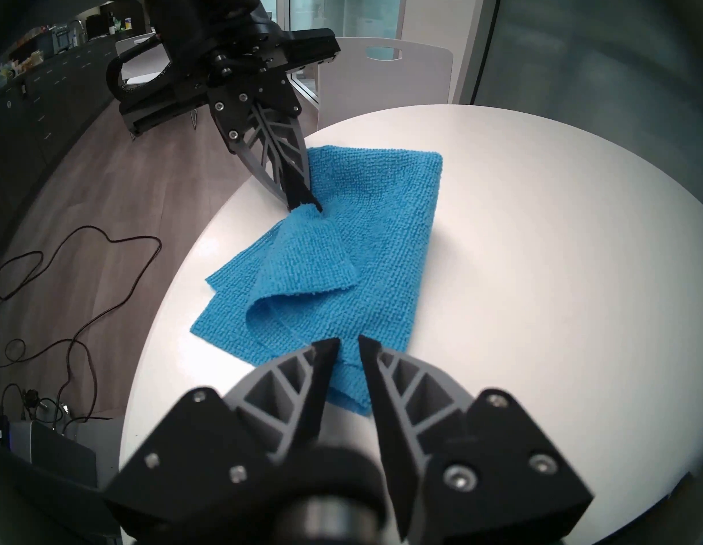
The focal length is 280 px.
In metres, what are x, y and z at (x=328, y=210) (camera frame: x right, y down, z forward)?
(-0.016, -0.043, 0.189)

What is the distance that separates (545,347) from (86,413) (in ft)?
3.858

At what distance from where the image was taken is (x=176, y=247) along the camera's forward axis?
1.232 meters

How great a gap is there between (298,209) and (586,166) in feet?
1.316

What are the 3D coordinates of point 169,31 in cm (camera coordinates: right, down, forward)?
(-10.5, -13.9, 12.6)

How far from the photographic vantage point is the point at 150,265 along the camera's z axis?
1139 millimetres

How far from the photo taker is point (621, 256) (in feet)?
0.663

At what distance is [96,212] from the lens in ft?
4.465

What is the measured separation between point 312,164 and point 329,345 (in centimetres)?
13.5

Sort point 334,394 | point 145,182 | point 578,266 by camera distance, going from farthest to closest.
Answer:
point 145,182
point 578,266
point 334,394

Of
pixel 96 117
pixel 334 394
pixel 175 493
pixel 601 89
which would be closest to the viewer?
pixel 175 493

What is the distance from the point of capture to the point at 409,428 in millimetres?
66

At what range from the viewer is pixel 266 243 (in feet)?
0.560

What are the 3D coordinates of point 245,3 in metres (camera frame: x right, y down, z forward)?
(-0.050, -0.127, 0.107)

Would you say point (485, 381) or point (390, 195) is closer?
point (485, 381)

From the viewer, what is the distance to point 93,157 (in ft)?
5.944

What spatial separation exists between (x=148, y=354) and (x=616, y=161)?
2.079 feet

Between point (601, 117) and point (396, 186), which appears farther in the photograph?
point (601, 117)

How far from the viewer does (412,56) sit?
2.562ft

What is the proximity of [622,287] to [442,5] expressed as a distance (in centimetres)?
128.0

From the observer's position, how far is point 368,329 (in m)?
0.132

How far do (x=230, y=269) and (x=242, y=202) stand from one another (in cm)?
7.5

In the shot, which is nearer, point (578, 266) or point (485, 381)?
point (485, 381)
